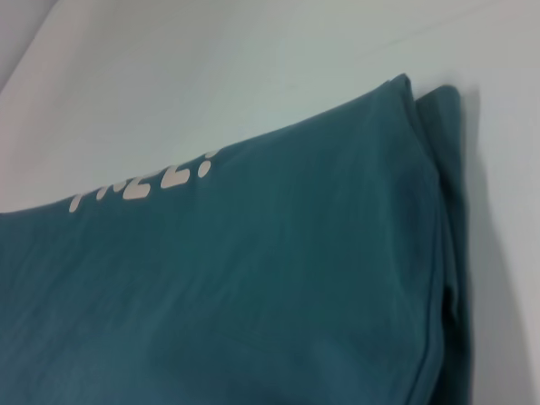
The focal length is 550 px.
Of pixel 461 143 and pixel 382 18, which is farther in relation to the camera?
pixel 382 18

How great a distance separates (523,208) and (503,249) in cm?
2.2

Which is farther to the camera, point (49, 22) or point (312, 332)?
point (49, 22)

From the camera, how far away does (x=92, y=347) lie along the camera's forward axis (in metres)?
0.39

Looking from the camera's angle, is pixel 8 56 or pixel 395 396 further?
pixel 8 56

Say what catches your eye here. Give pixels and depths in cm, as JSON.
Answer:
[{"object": "shirt", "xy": [248, 290], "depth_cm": 32.8}]

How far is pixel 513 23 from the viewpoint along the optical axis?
32.4cm

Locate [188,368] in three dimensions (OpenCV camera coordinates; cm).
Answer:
(-4.7, 9.6, 32.2)

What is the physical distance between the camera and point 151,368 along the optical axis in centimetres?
34.3

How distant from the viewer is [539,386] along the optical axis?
20.9 centimetres

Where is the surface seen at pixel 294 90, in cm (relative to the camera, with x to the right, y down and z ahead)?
(1.9, -8.7, 42.5)

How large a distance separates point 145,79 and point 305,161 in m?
0.33

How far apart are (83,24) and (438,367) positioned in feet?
2.86

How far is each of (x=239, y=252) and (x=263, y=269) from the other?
28 millimetres

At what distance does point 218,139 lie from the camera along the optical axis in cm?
45.3

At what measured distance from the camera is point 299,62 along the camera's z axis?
44.4 cm

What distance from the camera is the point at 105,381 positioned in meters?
0.36

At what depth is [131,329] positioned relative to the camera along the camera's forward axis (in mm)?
377
